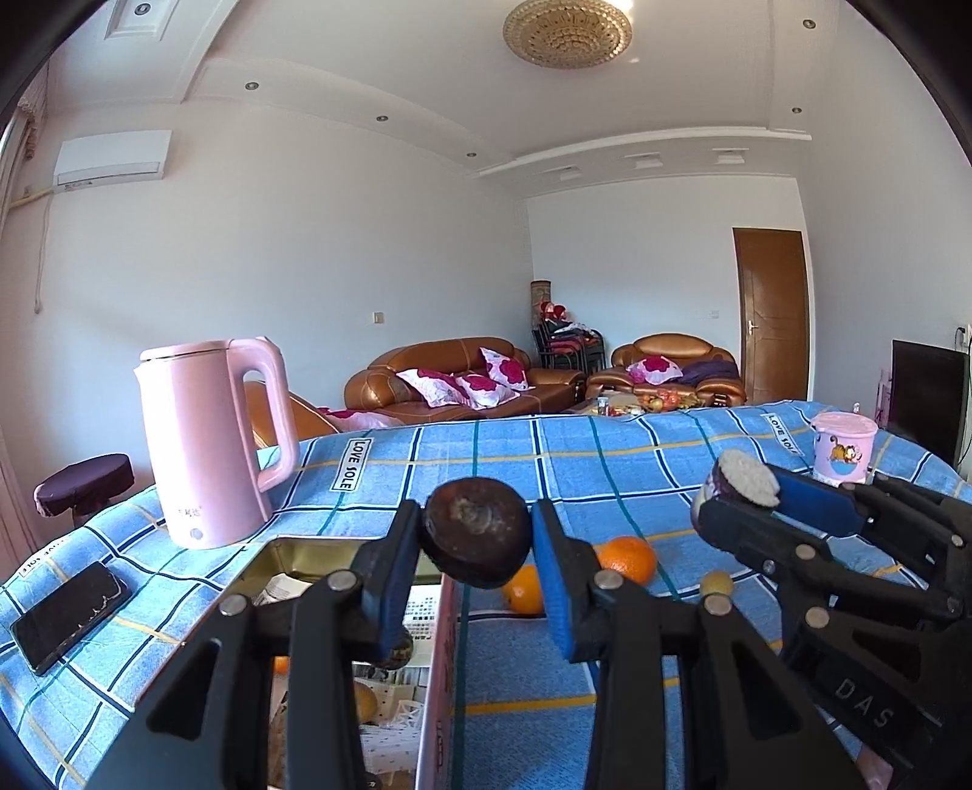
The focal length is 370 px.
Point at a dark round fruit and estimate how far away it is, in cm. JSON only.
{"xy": [477, 532], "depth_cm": 10.7}
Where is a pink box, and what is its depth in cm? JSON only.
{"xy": [441, 687], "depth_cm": 14.0}
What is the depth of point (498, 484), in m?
0.119
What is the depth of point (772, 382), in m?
3.181
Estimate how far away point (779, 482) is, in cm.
11.3
